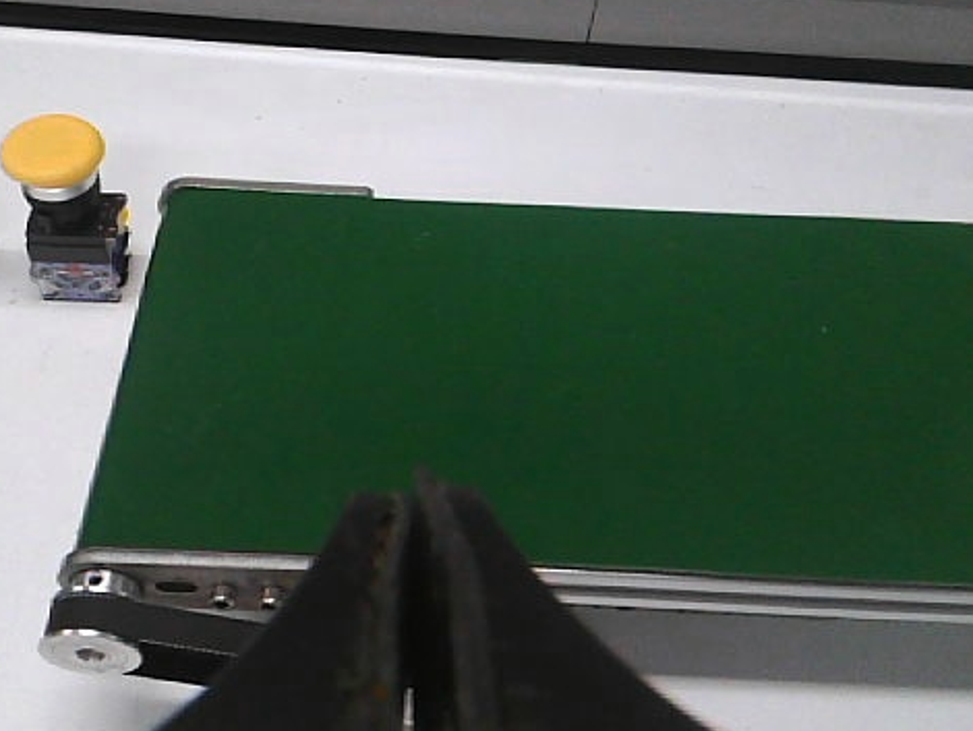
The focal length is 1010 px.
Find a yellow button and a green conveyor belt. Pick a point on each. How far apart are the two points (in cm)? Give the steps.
Yellow button: pixel (52, 152), depth ≈ 38.4 cm
Green conveyor belt: pixel (750, 396), depth ≈ 33.4 cm
Gap across the image ≈ 26.1 cm
Depth gap = 38.4 − 33.4 = 5.0 cm
Straight-line distance = √(gap across the image² + depth gap²) = √(26.1² + 5.0²) = 26.6 cm
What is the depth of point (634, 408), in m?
0.329
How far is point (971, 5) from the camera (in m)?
0.521
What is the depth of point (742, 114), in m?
0.534
